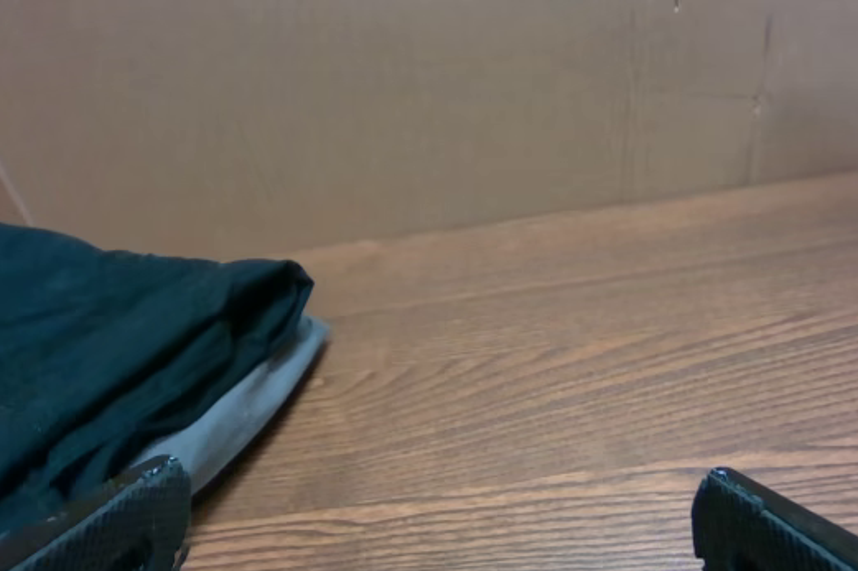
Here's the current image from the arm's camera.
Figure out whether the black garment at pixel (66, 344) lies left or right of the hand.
Left

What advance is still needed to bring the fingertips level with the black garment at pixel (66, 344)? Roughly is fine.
About 0.19 m

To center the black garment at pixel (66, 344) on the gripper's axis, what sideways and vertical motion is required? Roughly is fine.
Left 0.22 m, then down 0.09 m

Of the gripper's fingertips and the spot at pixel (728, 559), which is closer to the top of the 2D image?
The gripper's fingertips

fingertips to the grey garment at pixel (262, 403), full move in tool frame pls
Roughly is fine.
Left 0.12 m, then down 0.13 m, then forward 0.20 m

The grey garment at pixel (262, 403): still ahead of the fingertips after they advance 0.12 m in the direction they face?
Yes

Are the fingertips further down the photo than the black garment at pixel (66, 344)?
Yes

